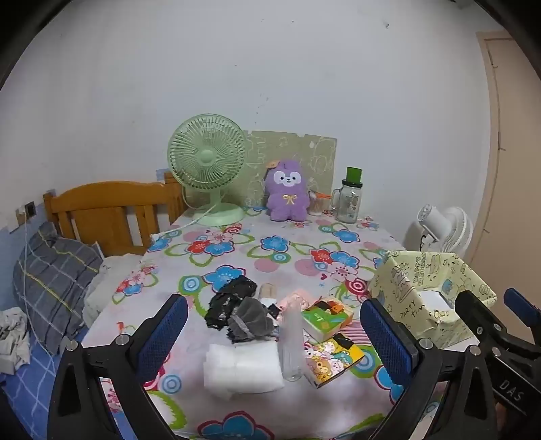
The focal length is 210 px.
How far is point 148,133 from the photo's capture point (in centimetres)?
62.7

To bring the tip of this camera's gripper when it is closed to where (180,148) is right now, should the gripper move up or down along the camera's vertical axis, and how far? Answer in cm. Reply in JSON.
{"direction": "up", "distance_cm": 26.5}

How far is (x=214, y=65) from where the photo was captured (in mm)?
539

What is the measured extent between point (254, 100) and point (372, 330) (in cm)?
75.3

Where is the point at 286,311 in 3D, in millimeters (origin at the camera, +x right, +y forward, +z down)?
(19, 278, 104)

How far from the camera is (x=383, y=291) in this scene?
0.972ft

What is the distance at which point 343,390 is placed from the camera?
193mm

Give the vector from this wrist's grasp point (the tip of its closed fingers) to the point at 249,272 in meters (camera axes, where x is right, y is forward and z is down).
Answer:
(-0.047, 0.284, 0.037)

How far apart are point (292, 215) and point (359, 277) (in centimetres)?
31.8

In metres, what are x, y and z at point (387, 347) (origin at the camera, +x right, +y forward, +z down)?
(0.051, 0.073, 0.049)

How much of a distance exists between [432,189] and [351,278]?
2.628 feet

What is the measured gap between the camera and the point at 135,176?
69.0 centimetres

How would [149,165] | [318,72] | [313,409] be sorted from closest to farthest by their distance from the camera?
[313,409] < [318,72] < [149,165]

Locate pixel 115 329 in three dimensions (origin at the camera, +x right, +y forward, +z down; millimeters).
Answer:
(-250, 237, 147)

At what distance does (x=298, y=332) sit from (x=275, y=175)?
539 mm

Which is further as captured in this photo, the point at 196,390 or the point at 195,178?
the point at 195,178

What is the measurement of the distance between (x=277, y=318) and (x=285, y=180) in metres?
0.48

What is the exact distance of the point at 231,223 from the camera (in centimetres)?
63.0

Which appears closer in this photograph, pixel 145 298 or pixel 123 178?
pixel 145 298

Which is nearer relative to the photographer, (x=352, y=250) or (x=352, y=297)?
(x=352, y=297)

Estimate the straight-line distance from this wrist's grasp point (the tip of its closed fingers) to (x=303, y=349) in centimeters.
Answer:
14.0

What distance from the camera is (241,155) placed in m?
0.52

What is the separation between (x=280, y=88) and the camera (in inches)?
23.72

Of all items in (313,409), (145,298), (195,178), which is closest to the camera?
(313,409)

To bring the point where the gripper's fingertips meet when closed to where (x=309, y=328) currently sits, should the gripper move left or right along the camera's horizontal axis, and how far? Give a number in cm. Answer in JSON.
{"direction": "right", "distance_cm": 5.3}

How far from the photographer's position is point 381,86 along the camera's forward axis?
0.59 metres

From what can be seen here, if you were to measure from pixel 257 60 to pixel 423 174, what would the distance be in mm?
859
